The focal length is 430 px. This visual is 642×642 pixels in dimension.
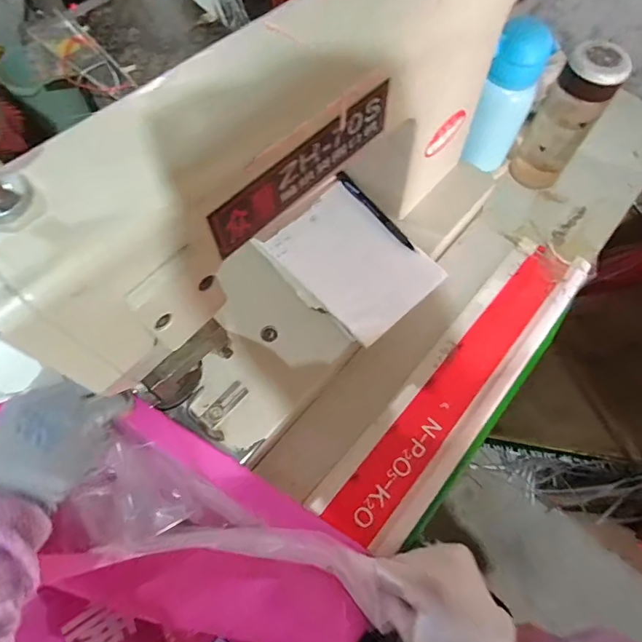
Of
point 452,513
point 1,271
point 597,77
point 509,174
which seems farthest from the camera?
point 452,513

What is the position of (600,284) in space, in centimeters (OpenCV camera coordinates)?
(62.8, -8.3, 95.2)

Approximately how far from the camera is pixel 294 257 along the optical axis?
47.1 cm

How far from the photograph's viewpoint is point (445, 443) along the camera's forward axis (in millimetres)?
446

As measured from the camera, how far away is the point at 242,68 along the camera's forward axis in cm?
24.3

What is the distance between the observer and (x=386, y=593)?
0.347 meters

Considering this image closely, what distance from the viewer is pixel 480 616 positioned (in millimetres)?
334

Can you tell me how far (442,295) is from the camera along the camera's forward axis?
0.511m

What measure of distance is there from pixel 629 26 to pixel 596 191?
0.341m

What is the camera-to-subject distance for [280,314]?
0.451 meters

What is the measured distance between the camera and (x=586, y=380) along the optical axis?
0.908m

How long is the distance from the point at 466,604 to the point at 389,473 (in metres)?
0.130

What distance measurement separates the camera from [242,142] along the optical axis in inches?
9.29

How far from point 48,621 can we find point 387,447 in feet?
1.022

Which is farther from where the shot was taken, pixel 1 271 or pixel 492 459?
pixel 492 459

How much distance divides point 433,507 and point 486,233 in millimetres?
336

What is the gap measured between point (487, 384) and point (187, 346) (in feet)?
1.016

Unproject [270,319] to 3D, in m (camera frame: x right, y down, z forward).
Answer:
(-0.052, -0.002, 0.449)

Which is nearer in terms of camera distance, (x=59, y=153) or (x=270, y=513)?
(x=59, y=153)

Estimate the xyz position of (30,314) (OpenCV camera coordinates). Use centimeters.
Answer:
(-12.9, -0.3, 19.7)

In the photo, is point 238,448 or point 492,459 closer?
point 238,448

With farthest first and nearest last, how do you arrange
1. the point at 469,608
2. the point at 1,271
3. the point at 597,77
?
the point at 597,77
the point at 469,608
the point at 1,271

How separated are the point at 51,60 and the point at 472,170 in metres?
1.199
